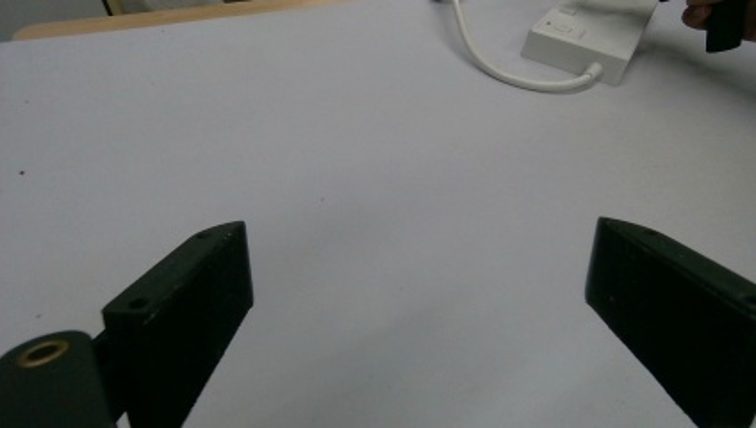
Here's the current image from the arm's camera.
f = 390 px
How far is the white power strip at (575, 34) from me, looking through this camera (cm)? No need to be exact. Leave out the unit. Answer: 34
